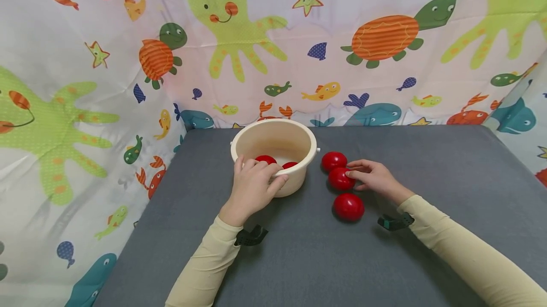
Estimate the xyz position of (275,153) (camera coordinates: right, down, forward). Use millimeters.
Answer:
(8, -1, 593)

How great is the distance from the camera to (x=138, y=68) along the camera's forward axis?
0.510 m

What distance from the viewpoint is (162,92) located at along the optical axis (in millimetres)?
616

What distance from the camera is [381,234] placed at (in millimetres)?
453

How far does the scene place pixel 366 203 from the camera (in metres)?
0.516

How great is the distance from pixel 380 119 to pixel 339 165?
10.93 inches

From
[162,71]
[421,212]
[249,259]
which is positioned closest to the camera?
[421,212]

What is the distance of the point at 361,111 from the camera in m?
0.666

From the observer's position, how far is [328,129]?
0.721m

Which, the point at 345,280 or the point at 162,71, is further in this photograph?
the point at 162,71

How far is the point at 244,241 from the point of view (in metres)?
0.371

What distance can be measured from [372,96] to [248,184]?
499 mm

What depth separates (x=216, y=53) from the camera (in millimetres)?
568

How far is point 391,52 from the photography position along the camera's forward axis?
0.526m

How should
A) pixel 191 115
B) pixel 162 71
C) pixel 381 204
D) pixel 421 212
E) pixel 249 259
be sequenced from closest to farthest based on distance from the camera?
pixel 421 212 → pixel 249 259 → pixel 381 204 → pixel 162 71 → pixel 191 115

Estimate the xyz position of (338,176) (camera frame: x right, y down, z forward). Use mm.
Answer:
(166, 65, 523)

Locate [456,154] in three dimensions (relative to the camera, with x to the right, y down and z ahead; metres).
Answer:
(0.526, 0.004, 0.590)

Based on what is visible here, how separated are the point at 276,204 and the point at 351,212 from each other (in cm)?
18.0

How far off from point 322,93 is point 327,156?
218 millimetres

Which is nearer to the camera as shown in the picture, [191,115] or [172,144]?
[172,144]

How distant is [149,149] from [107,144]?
0.130 m

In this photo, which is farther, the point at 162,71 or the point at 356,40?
the point at 162,71

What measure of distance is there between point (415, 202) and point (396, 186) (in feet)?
0.165
